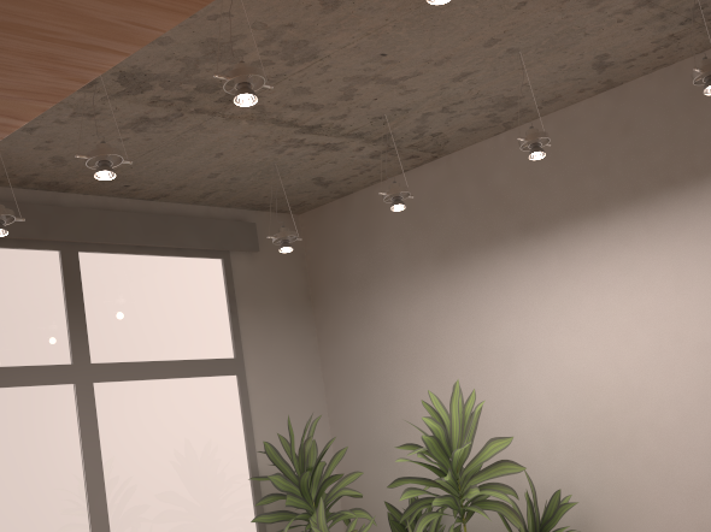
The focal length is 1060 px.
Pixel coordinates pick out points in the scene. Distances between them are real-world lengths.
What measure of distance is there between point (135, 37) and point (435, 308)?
4.02m

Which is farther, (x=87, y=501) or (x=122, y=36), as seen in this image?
(x=87, y=501)

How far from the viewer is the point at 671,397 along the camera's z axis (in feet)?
16.0

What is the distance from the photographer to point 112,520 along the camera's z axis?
17.8ft

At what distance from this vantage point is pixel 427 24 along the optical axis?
4165 millimetres

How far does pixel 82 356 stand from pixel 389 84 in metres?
2.14

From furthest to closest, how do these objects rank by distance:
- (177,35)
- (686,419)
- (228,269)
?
(228,269) > (686,419) > (177,35)

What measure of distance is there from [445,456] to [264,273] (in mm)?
2068

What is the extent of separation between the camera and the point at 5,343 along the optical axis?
5.28 metres

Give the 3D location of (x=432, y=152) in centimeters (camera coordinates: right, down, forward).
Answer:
(42, -62, 586)

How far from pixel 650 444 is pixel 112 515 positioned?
8.87ft

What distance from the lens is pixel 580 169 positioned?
5312mm

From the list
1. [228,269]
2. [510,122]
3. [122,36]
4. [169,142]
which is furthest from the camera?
[228,269]

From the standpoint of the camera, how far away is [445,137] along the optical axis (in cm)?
563

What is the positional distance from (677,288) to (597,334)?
500 mm

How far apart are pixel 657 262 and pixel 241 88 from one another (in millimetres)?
2457

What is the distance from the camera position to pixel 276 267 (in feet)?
21.6

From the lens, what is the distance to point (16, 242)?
544 cm

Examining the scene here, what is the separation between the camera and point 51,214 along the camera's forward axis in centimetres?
557

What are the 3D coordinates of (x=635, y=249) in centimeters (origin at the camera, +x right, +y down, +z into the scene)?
(135, -8, 506)

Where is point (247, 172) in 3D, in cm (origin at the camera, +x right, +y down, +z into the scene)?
(-57, -49, 579)

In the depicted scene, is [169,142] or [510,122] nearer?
[169,142]
